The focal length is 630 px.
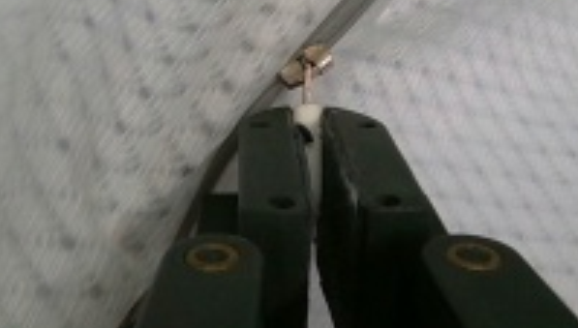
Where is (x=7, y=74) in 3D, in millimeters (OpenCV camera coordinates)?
(-50, -16, 110)

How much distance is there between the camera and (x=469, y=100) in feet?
0.48

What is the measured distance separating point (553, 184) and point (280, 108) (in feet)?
0.25

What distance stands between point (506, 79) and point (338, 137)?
72 millimetres

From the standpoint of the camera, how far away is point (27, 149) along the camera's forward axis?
4.09 inches

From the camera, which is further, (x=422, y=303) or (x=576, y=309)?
(x=576, y=309)

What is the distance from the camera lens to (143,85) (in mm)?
108

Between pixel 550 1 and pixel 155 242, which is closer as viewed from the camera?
pixel 155 242

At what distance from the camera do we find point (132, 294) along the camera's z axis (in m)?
0.10

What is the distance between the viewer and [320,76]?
12.9cm

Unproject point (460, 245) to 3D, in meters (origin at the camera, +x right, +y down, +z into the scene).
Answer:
(0.020, 0.009, 0.074)

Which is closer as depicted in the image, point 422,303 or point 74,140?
point 422,303

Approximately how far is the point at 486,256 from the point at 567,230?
8.6cm

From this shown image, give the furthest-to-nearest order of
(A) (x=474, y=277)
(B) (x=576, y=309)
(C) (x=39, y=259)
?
(B) (x=576, y=309), (C) (x=39, y=259), (A) (x=474, y=277)

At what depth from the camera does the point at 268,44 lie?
11.3 centimetres

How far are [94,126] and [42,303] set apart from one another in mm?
30

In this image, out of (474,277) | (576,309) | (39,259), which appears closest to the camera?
(474,277)

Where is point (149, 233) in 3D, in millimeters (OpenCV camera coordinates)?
(-23, 12, 104)

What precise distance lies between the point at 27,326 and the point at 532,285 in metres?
0.07

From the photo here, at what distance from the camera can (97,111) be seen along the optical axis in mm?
106

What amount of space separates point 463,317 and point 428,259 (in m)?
0.01

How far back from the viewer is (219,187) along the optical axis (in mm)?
110

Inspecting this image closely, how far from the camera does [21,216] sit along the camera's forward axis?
0.10 m
